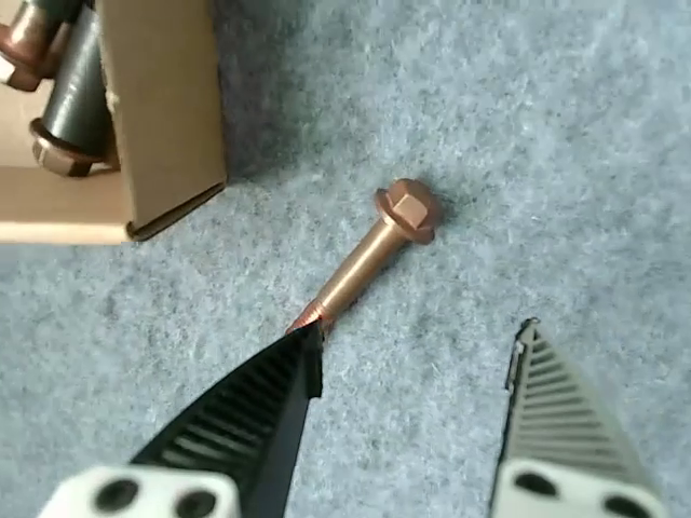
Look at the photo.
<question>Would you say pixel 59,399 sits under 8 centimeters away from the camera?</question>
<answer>No.</answer>
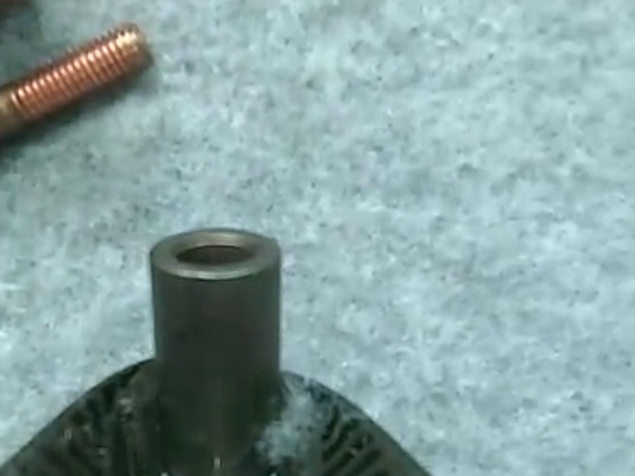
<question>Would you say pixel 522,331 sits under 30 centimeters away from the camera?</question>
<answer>Yes.</answer>
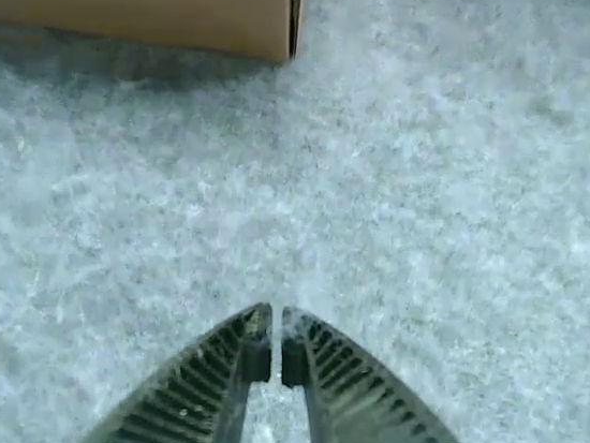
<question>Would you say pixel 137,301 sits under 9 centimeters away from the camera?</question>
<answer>No.</answer>
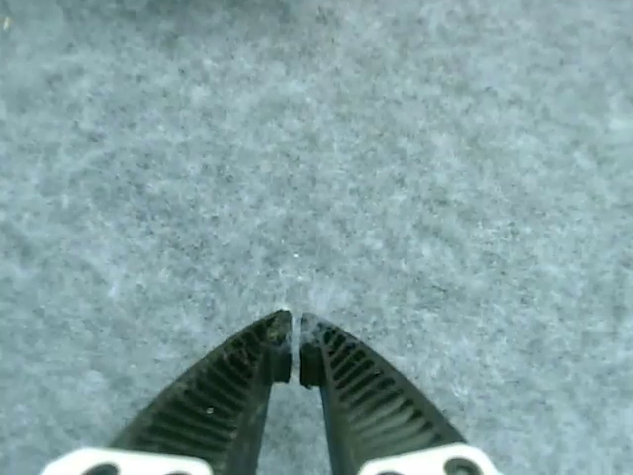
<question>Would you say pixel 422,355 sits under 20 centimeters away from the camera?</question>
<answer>Yes.</answer>
